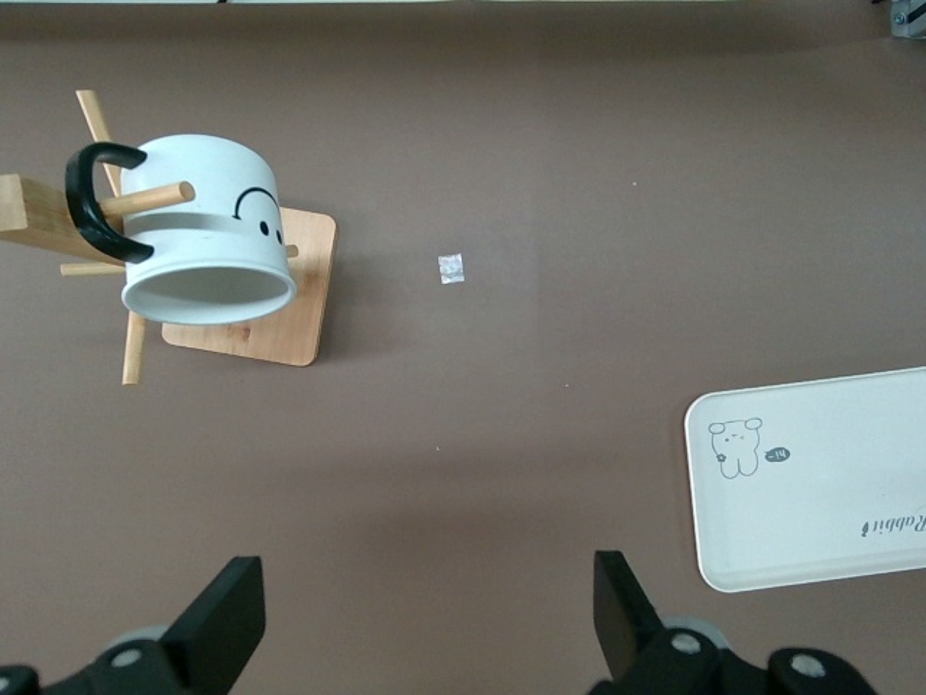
Where is the cup relative to the small pale scrap in the image, left or right?
Answer: left
Looking at this image, is the cup too wide for a gripper whose fingers open to 5.5 cm? (Y/N)
Answer: Y
If a person carried the cup to the small pale scrap, would they be moving it farther from the camera or closer to the camera?
Answer: farther
